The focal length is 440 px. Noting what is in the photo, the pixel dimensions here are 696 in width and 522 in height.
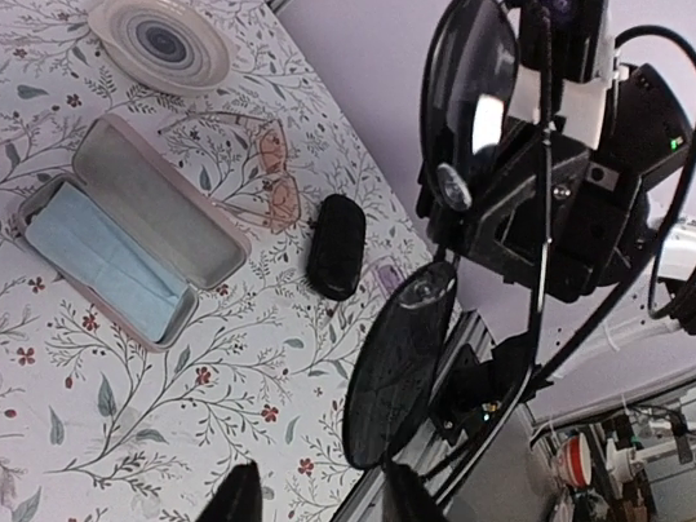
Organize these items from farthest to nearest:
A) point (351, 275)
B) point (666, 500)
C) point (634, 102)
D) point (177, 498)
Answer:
point (666, 500) → point (351, 275) → point (177, 498) → point (634, 102)

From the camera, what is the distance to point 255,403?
14.54 inches

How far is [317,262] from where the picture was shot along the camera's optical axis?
1.617 ft

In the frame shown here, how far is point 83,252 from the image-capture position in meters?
0.30

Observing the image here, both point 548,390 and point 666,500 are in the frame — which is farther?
point 666,500

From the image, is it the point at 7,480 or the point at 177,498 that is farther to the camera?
the point at 177,498

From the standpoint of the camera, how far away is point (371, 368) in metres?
0.10

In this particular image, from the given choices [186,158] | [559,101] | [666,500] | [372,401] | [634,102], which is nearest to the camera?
[372,401]

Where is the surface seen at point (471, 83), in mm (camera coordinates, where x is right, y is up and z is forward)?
(29, 41, 94)

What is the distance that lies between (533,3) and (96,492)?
36.7 centimetres

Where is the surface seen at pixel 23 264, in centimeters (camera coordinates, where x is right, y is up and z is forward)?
(-23.6, -0.3, 26.1)

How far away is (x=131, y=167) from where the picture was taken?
29.7cm

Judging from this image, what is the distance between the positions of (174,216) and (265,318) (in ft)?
0.49

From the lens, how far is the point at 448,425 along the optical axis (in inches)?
22.10

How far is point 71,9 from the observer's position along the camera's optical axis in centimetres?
37.9

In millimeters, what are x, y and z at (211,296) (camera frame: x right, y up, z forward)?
(-124, -32, 385)

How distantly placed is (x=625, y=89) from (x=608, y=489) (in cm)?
138.8

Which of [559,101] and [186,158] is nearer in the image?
[559,101]

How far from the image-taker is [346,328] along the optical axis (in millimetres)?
510

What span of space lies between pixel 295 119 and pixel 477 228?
0.56 metres

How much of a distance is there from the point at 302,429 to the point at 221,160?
0.981ft

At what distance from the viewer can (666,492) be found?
3173mm

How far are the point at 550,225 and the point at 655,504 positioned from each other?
16.402 feet
